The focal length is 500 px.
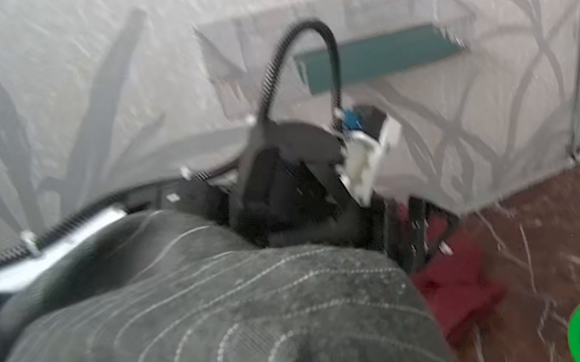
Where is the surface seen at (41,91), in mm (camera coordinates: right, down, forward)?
(-283, -103, 709)

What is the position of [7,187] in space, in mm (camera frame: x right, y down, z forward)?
(-342, 6, 766)

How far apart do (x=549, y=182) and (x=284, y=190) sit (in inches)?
26.69

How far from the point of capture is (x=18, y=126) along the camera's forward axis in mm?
727

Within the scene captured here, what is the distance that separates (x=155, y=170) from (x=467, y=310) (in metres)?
0.485

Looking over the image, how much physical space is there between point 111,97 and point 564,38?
2.436 ft

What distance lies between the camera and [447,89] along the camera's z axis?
828mm

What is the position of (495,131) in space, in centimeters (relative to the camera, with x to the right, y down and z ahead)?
(39.6, -9.0, 90.1)

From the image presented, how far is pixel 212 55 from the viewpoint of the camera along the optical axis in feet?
2.303

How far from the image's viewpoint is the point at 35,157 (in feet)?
2.465

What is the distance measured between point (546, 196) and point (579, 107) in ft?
0.683

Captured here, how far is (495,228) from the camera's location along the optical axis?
0.825m

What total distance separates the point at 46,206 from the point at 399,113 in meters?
0.517

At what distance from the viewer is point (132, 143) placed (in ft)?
2.518

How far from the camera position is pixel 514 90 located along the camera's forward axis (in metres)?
0.862

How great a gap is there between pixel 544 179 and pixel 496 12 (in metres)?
0.322

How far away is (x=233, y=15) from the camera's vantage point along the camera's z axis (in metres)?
0.699

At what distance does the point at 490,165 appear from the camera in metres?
0.940
